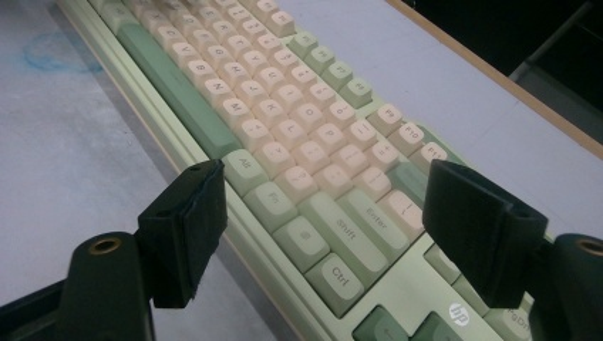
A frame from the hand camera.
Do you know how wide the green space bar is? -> 1.6cm
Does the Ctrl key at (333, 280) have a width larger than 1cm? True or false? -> true
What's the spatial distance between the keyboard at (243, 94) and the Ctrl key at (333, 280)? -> 11.9cm
